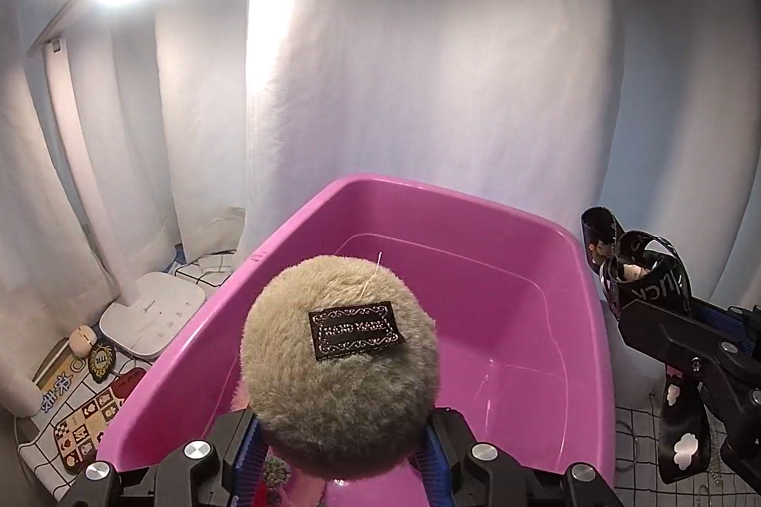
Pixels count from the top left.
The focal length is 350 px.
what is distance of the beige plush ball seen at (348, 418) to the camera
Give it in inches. 3 in
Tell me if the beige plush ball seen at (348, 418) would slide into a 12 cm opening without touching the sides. yes
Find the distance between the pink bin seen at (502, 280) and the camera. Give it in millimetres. 338 mm
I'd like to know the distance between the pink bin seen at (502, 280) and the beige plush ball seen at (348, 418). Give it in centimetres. 31 cm
